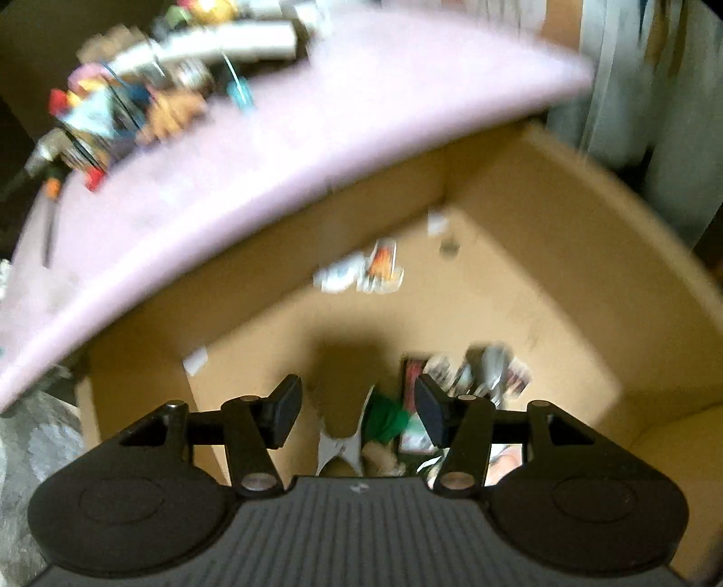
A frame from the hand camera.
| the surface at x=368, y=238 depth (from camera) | 34.0 centimeters |
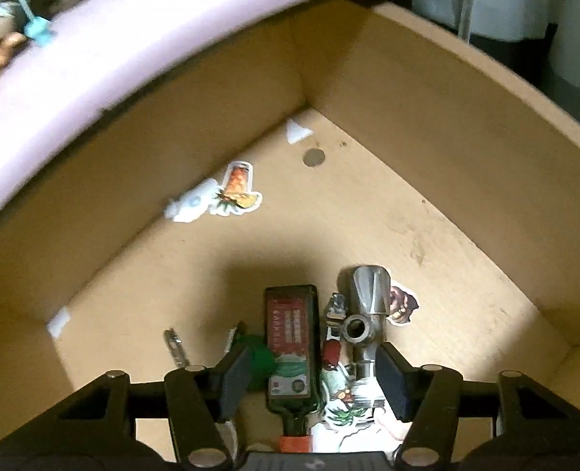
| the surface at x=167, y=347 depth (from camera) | 26.8 centimeters |
